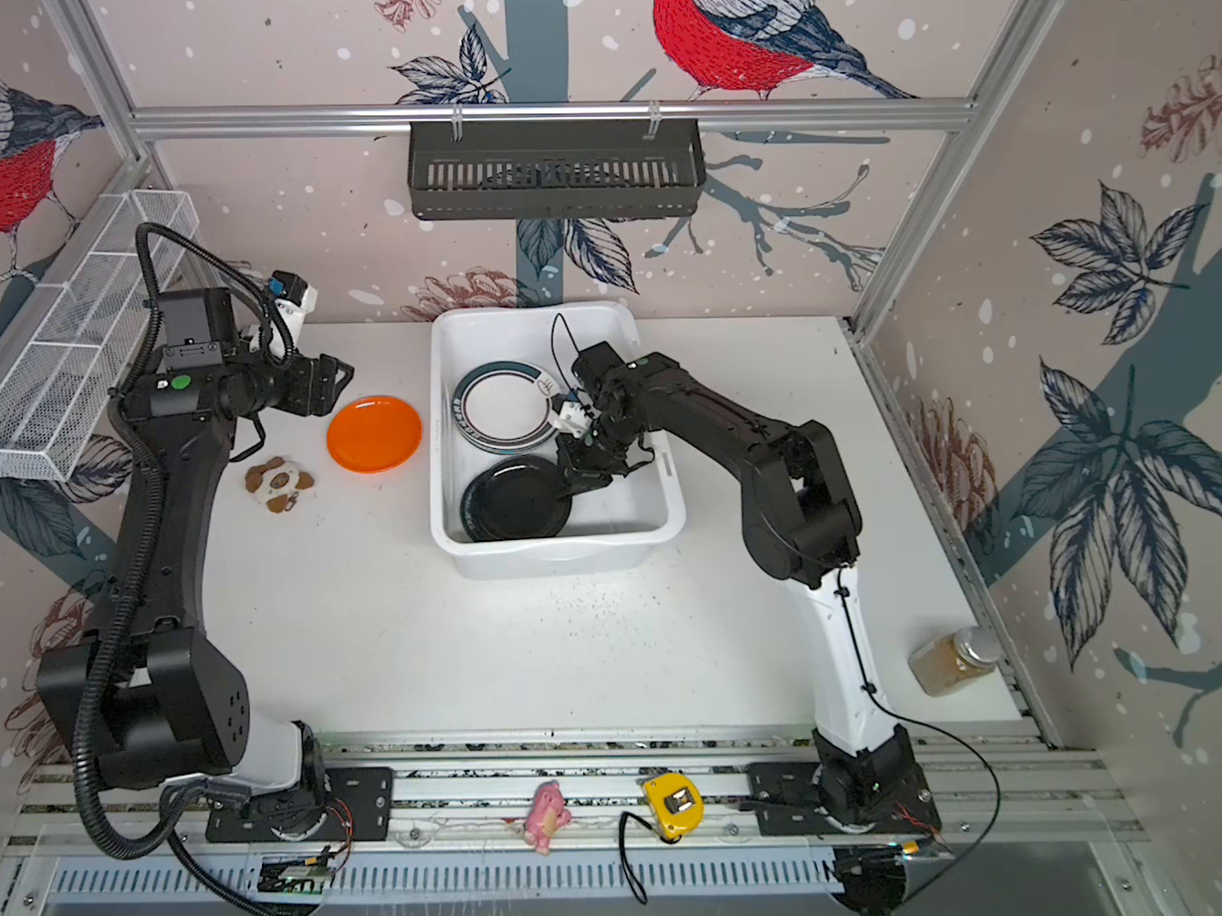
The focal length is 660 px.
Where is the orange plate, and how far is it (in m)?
(378, 436), 1.057 m
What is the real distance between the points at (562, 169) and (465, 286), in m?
0.275
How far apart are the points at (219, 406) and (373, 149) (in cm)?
58.7
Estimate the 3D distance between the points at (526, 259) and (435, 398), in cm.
35.9
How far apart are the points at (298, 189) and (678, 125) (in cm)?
59.6
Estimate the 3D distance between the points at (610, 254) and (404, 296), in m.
0.385
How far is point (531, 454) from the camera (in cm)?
102.2
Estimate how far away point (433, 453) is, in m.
0.886
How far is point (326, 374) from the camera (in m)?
0.724
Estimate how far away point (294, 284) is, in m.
0.698
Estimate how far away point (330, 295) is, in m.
1.234
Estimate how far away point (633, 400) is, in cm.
76.1
